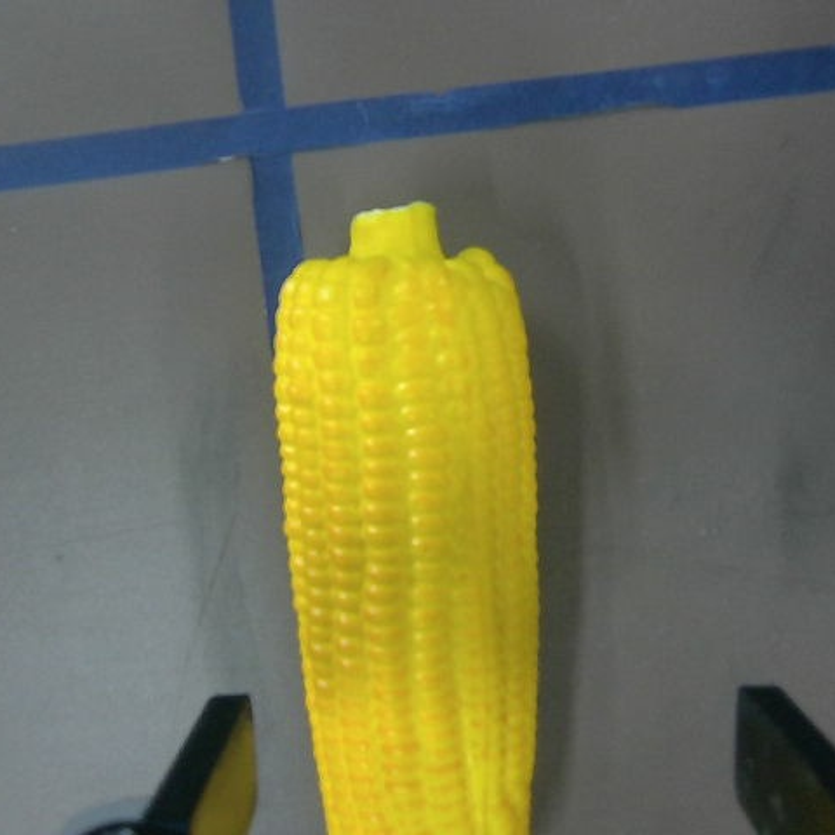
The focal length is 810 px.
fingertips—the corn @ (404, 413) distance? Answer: 2.5 in.
